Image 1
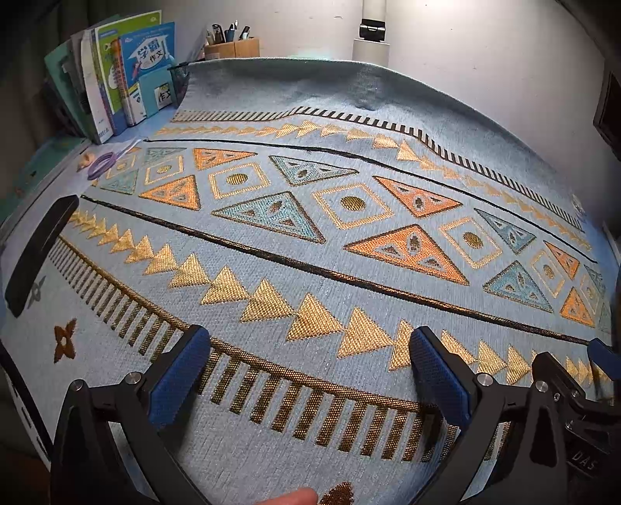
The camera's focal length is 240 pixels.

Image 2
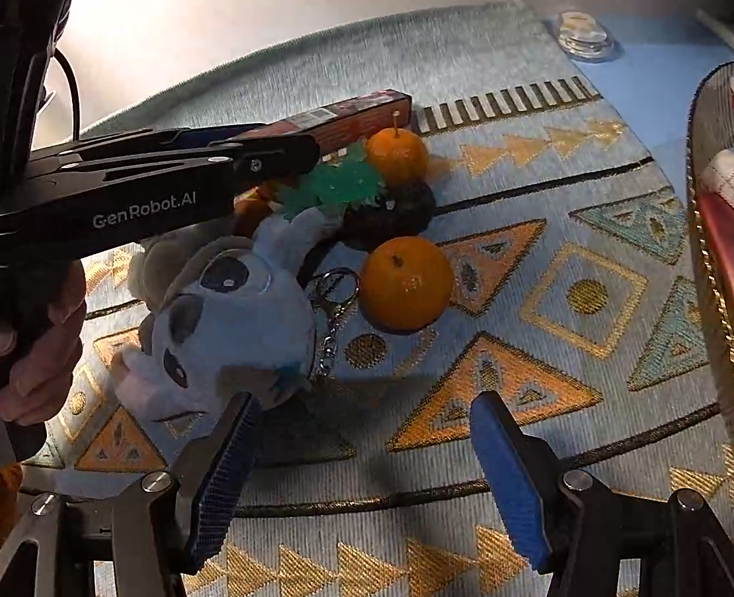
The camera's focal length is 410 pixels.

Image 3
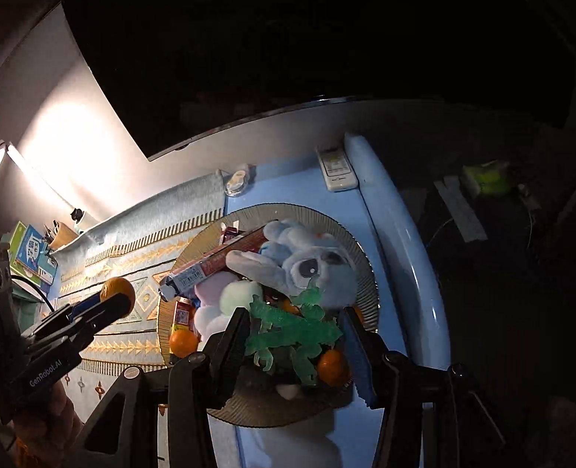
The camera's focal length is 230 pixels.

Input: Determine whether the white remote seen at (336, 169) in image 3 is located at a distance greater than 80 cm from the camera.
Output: No
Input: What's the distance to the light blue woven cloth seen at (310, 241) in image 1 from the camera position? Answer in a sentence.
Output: The camera is 15.1 cm from the light blue woven cloth seen at (310, 241) in image 1.
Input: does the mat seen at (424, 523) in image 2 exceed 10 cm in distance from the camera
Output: Yes
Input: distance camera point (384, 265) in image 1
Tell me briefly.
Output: 14.1 cm.
